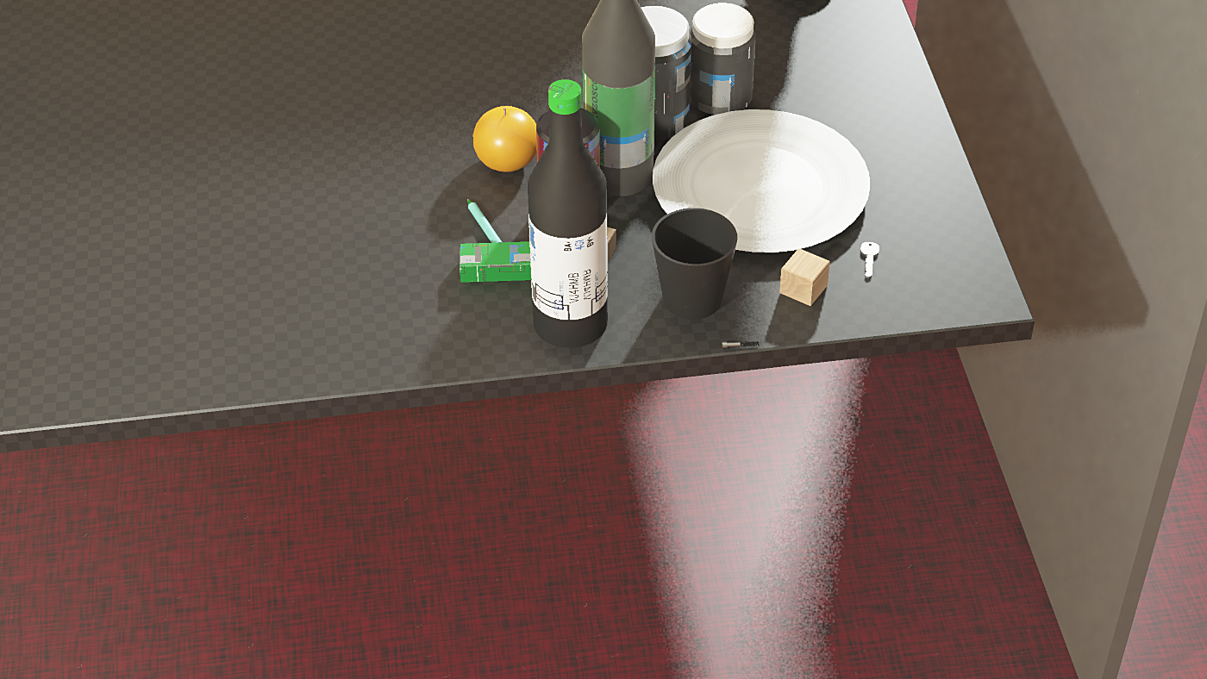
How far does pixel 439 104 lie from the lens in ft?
7.86

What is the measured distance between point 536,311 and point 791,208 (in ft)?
1.07

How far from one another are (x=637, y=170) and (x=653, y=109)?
7.1 cm

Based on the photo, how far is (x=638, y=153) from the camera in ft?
7.38

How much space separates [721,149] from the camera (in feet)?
7.64

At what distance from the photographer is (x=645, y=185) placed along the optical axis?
7.516 feet

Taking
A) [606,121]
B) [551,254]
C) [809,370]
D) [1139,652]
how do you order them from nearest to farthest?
[551,254], [606,121], [1139,652], [809,370]

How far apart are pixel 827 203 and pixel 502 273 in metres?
0.36

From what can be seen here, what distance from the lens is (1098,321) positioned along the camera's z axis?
248.5cm

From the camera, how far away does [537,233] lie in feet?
6.66

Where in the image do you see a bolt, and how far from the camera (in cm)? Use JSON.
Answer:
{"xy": [738, 344], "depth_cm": 211.7}

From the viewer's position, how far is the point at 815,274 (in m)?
2.14

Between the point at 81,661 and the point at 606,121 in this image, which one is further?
the point at 81,661

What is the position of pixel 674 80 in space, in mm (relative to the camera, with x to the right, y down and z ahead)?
(77, -281, 2285)

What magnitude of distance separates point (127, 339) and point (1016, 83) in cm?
120.6

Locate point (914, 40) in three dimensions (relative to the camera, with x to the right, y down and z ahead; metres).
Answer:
(0.365, -0.351, 2.474)

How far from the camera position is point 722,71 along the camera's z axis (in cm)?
232.6

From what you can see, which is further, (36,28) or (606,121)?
(36,28)

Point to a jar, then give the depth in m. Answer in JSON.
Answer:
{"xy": [722, 59], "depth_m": 2.314}
